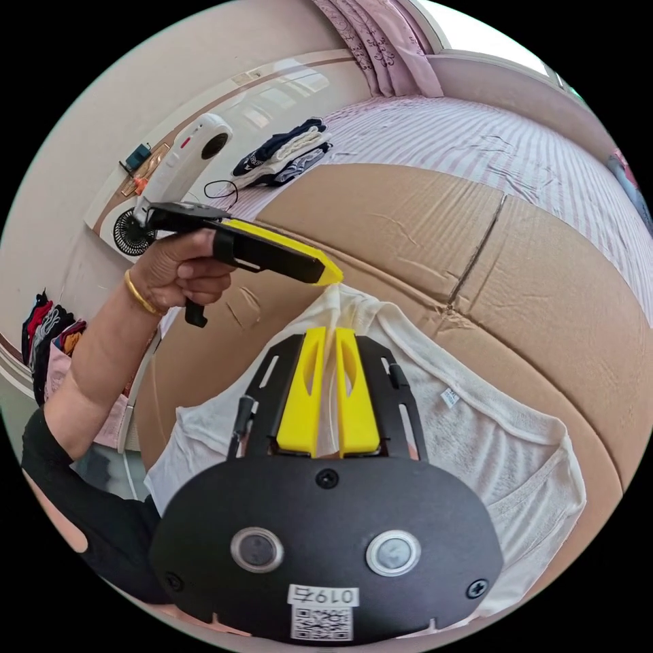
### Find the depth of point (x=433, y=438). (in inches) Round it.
Somewhere near 6 in.

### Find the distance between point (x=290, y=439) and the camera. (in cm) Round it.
Its depth is about 6 cm.

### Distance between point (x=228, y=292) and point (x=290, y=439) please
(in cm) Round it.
Best guess: 43 cm.

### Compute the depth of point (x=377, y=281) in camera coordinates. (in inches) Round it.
Its depth is about 10 in.

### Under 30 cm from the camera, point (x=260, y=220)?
no

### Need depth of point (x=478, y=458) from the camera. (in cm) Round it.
13 cm from the camera.

